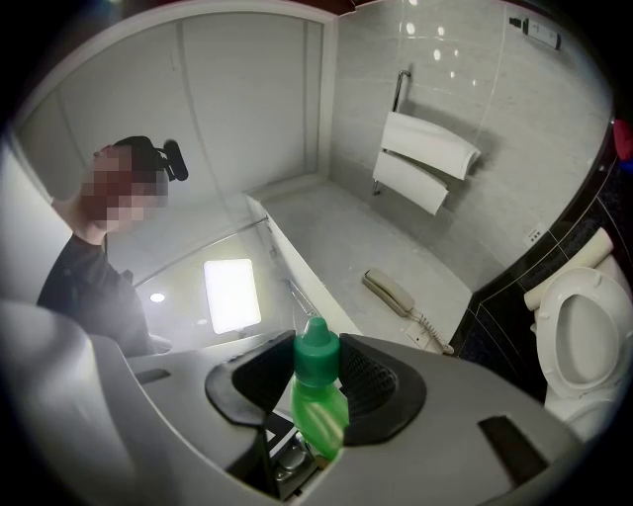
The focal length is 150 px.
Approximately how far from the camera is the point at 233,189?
2.702ft

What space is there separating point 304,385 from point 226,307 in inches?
32.31

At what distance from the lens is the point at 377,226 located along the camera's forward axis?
790mm

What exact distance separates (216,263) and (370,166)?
1049 millimetres

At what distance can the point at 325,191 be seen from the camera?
1.01 meters

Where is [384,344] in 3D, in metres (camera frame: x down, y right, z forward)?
(0.053, 0.038, 0.076)

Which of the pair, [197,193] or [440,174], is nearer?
[440,174]

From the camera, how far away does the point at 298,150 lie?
35.26 inches

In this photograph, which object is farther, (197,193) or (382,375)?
(197,193)

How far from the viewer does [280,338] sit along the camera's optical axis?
87 mm

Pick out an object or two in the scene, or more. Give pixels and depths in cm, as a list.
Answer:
- darker green cap [317,359]: 8.3 cm

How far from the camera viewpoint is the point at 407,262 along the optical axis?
64.5 cm

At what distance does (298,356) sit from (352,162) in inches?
40.69

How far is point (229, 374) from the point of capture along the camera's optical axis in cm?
4.5

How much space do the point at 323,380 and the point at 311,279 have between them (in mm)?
587

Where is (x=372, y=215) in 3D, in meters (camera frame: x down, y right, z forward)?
(-0.227, 0.315, 0.849)

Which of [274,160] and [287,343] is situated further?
[274,160]

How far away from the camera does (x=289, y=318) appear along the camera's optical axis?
95.8 cm
